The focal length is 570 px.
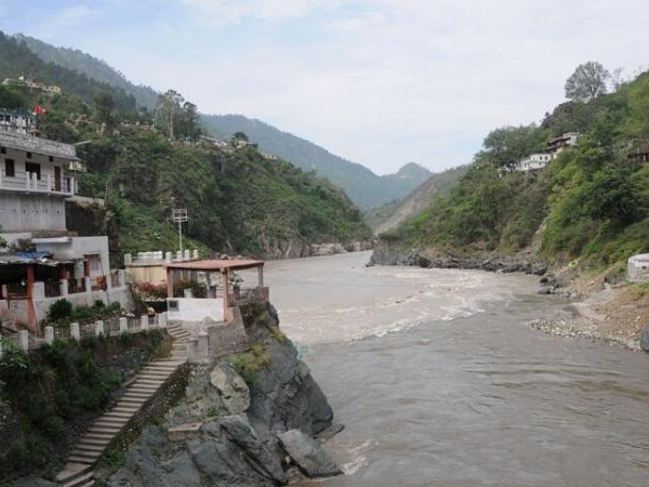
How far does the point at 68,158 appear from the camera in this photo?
19.8 m

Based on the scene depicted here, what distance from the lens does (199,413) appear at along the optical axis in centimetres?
1324

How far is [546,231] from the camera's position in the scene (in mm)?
65975

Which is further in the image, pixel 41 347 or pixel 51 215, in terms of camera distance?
pixel 51 215

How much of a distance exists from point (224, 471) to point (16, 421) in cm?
421

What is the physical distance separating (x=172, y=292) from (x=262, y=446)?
250 inches

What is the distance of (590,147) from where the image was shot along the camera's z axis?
224ft

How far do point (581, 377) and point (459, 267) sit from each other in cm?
5755

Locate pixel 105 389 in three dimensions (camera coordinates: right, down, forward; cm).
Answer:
(-484, 322, 1275)

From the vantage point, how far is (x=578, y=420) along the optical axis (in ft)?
57.1

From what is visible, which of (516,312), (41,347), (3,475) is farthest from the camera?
(516,312)

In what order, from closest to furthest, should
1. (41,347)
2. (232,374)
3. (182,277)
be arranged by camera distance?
(41,347) → (232,374) → (182,277)

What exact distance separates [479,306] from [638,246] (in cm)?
1258

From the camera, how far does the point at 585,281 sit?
43.2m

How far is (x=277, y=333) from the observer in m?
17.6

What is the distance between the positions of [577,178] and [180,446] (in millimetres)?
64561

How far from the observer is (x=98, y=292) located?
55.0 ft

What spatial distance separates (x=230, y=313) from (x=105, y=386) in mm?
4293

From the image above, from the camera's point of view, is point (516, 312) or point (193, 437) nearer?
point (193, 437)

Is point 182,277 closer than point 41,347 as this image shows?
No

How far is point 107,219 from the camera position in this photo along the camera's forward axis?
27563 mm

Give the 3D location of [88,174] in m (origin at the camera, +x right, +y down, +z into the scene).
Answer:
(-27.44, -7.97, 67.00)

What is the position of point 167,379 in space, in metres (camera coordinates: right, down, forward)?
(-3.71, 3.21, 13.60)
